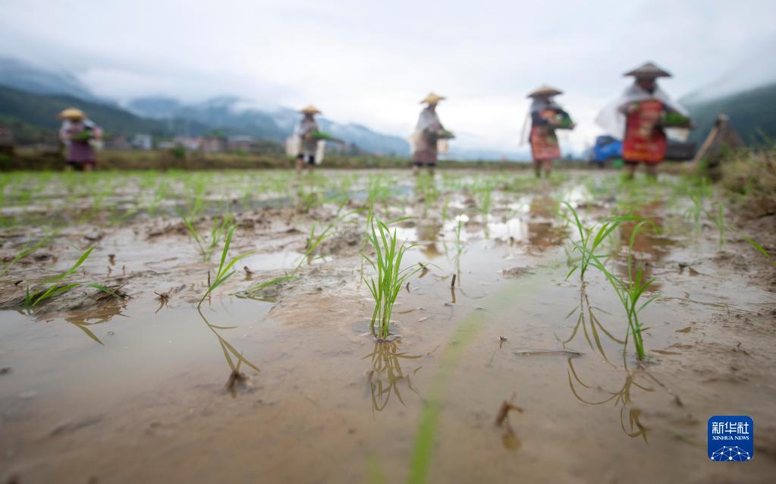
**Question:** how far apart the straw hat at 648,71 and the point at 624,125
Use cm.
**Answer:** approximately 60.3 cm

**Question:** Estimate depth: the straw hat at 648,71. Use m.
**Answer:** approximately 4.920 m

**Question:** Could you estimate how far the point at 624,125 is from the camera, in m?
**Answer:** approximately 5.195 m

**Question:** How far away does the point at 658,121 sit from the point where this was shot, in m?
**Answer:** approximately 5.089 m

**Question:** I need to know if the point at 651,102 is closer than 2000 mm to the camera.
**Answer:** nope

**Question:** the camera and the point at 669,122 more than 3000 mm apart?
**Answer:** yep

